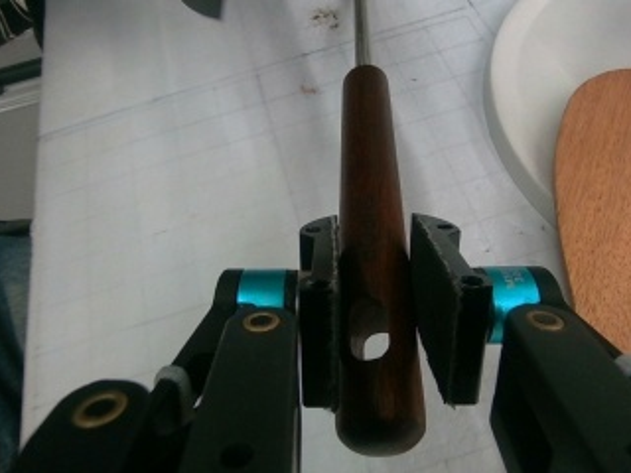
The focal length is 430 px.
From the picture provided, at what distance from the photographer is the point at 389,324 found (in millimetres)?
82

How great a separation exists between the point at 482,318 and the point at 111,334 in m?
0.16

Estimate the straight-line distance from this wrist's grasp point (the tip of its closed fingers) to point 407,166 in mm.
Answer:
93

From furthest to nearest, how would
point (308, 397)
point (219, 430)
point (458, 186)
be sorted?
point (458, 186)
point (308, 397)
point (219, 430)

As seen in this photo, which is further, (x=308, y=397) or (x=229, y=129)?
(x=229, y=129)

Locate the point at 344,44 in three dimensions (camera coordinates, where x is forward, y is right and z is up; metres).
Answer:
(0.233, 0.016, 0.105)

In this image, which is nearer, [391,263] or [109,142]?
[391,263]

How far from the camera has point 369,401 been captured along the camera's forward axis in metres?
0.07

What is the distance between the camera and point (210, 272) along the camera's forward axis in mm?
183

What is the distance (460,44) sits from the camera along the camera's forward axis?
22.1 centimetres

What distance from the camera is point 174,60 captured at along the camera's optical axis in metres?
0.25

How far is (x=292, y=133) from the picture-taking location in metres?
0.21

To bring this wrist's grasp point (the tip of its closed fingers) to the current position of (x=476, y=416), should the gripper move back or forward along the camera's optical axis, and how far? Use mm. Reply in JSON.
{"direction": "forward", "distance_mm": 31}

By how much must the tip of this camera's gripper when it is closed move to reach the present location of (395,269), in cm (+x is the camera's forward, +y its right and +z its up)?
(-2.3, 0.4, 0.0)

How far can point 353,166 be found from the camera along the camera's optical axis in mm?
111

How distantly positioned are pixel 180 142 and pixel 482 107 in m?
0.15

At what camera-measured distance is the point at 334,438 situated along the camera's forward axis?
5.80 inches

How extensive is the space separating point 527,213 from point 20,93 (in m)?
1.53

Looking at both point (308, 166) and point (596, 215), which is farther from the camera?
point (308, 166)

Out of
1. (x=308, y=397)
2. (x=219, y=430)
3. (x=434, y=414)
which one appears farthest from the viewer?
(x=434, y=414)

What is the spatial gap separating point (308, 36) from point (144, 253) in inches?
5.80

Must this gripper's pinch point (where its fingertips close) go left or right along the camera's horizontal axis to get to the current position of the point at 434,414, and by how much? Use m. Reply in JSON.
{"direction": "right", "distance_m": 0.028}

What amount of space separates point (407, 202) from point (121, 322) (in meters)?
0.13

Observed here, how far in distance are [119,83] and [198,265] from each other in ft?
0.43

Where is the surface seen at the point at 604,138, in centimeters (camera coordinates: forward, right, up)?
(15.9, 11.0, 3.7)

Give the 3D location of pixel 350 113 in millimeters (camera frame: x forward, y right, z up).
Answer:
(132, 11, 38)

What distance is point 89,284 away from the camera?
0.19 meters
